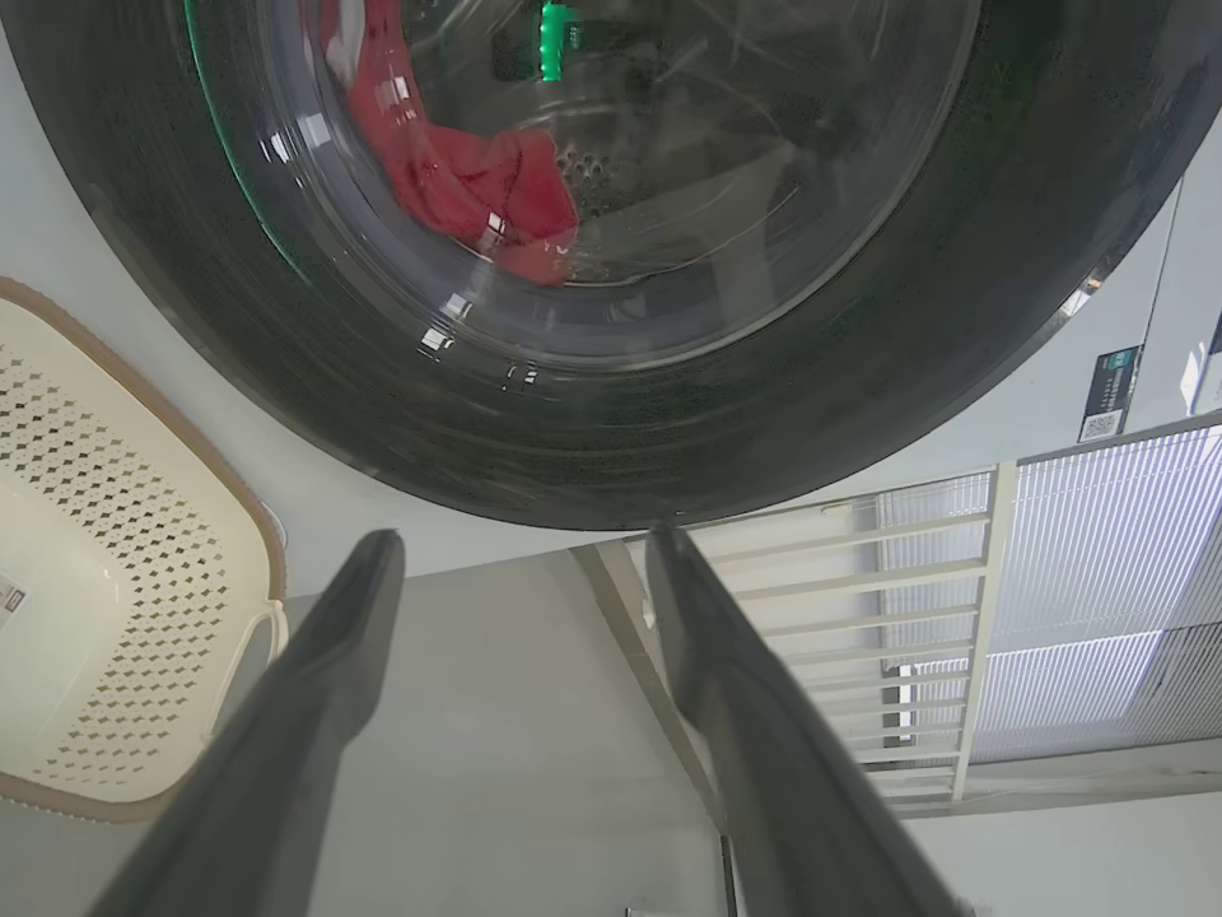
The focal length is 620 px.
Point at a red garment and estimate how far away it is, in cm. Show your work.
Location: (480, 189)
Edges: (357, 65), (565, 251)
Apparent size = √((565 - 357)² + (251 - 65)²) = 279 px
True size ≈ 15.7 cm
Distance = focal length × true size / apparent size = 620 × 15.7 / 279 = 34.9 cm
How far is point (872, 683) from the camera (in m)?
1.727
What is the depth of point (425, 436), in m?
0.348
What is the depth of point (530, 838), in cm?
97.9
